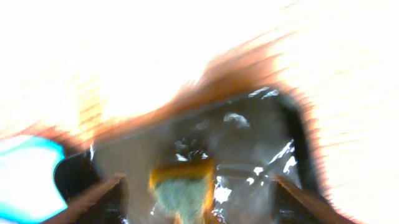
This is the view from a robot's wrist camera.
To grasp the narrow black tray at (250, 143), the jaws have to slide right.
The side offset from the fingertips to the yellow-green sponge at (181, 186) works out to 13 millimeters to the left.
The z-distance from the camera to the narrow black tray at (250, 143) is 172 millimeters.
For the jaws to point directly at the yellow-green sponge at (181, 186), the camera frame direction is down.
